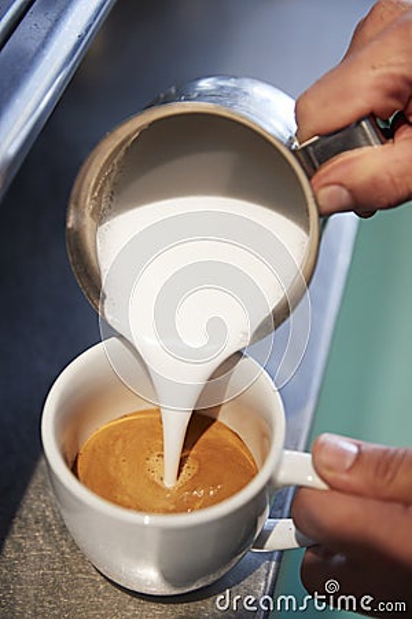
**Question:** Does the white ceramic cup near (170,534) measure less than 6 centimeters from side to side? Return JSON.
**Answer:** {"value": false}

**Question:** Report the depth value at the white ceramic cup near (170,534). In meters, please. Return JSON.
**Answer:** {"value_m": 0.476}

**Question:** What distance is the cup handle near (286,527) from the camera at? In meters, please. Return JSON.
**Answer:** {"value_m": 0.527}

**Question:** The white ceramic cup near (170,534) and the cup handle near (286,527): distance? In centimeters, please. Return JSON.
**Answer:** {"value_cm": 6.7}

